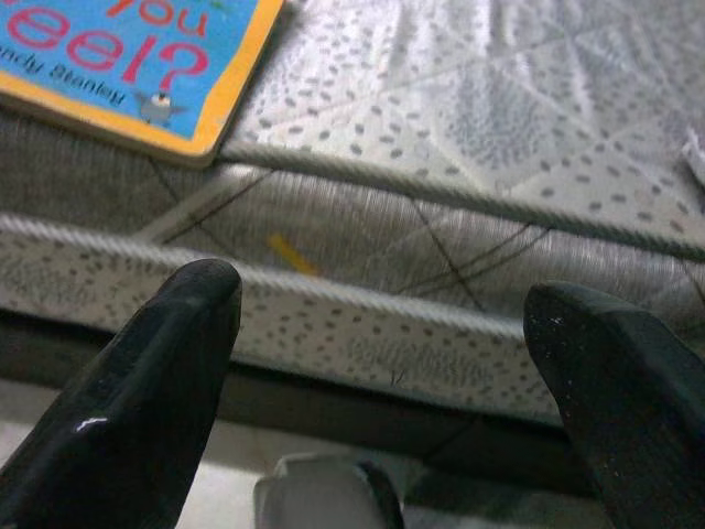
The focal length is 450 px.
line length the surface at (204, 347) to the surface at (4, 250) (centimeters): 29.0
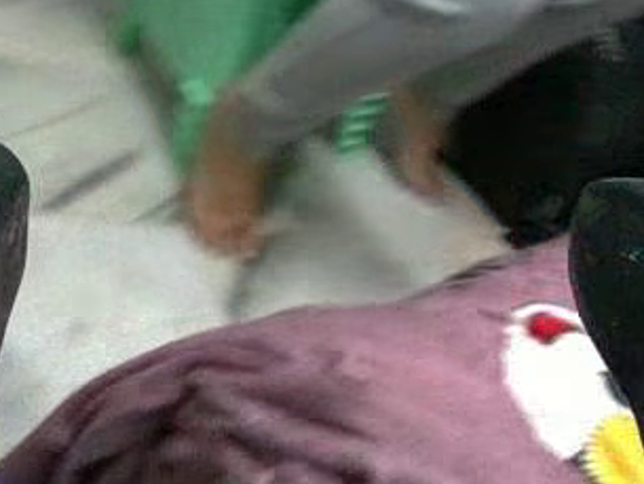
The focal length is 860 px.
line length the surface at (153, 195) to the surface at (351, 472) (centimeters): 76.7
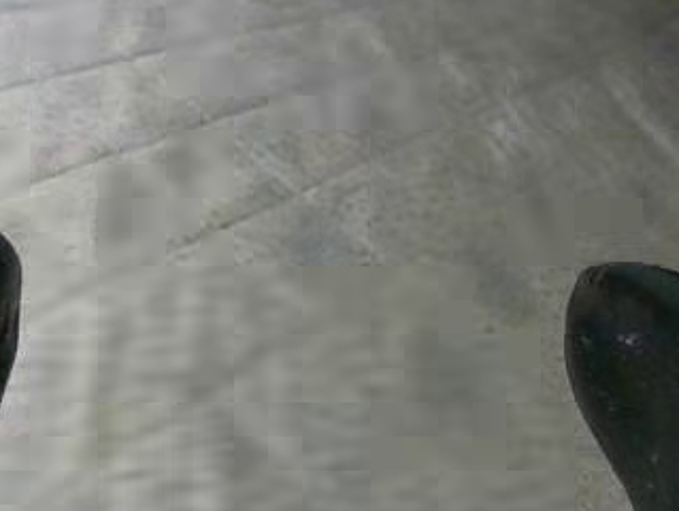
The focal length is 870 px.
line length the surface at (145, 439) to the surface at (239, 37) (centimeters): 47.8
